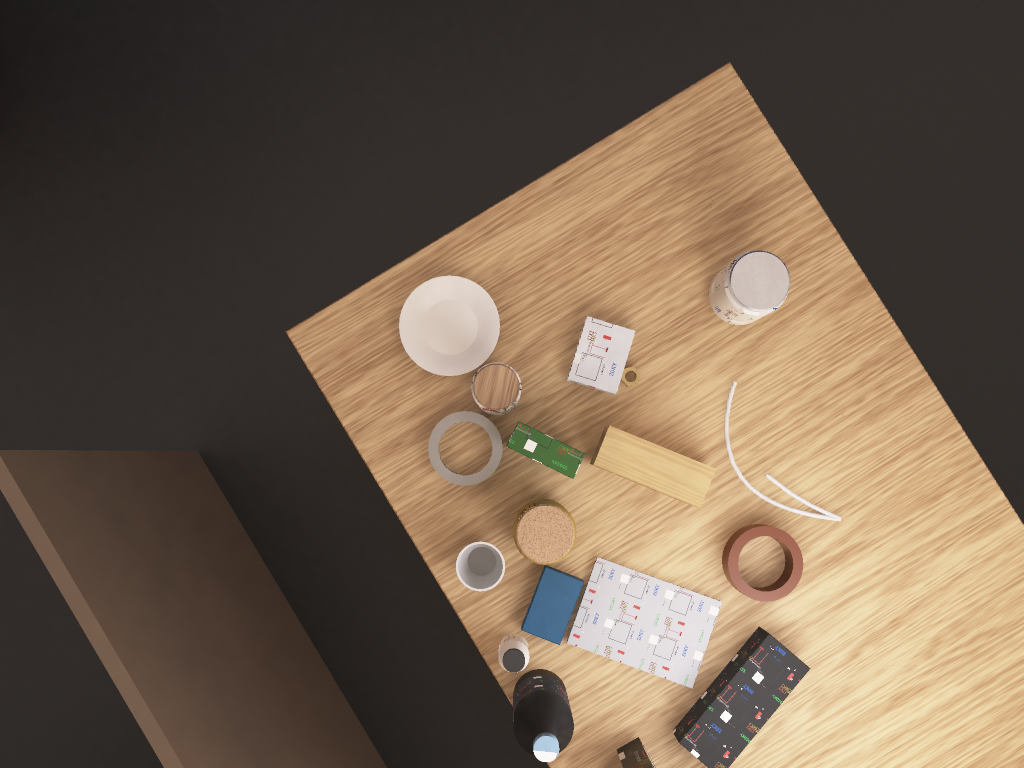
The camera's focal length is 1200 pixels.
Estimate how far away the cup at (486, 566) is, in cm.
167.5
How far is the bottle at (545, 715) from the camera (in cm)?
149.0
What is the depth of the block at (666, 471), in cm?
160.7
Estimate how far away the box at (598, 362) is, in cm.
170.1
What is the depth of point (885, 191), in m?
2.397
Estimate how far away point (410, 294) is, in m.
1.698
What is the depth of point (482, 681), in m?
2.341
